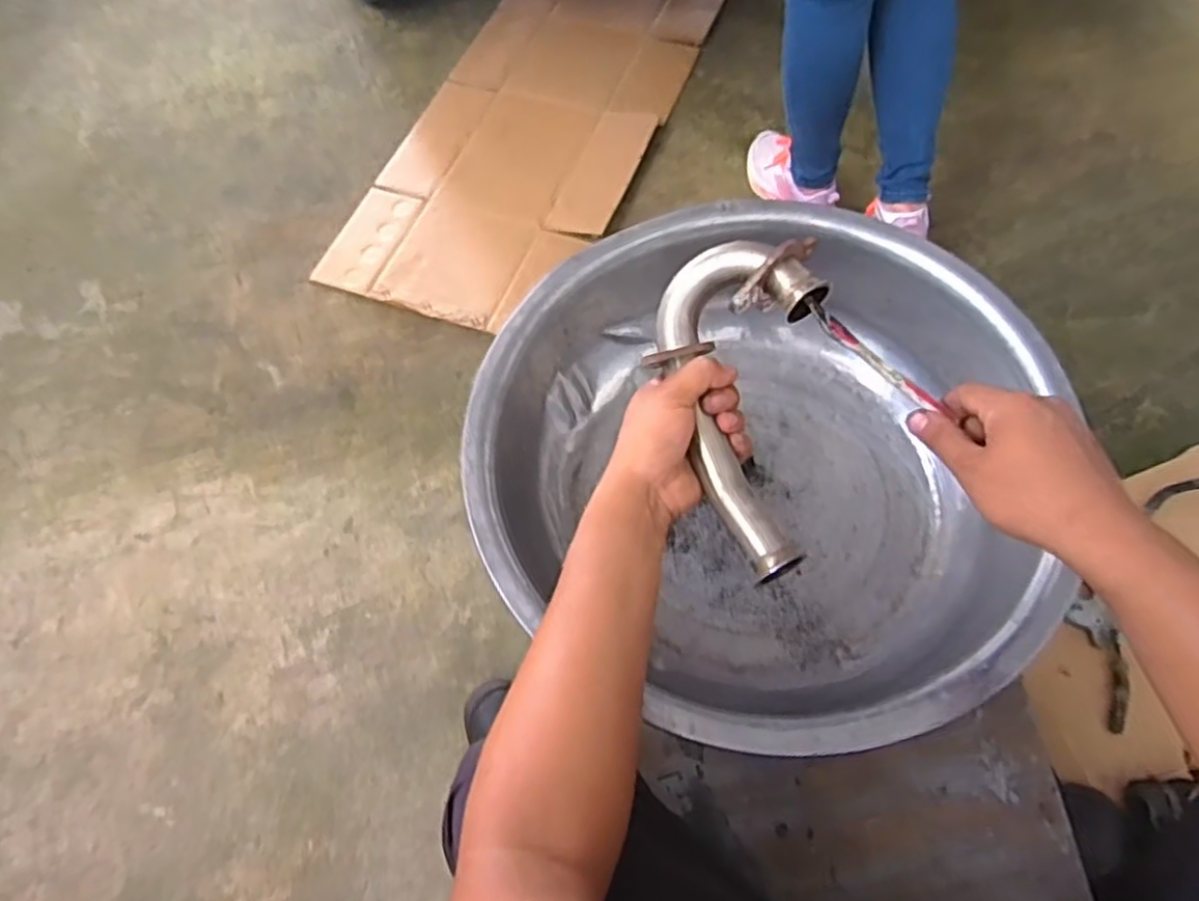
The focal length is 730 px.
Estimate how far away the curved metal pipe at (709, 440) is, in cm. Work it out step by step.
Endpoints: (789, 243), (756, 578)
Actual size ~ 23.9 cm
Size in the image = sqrt((789 - 756)**2 + (578 - 243)**2) = 337 px
Depth = focal length * actual size / size in the image = 730 * 23.9 / 337 = 51.8 cm
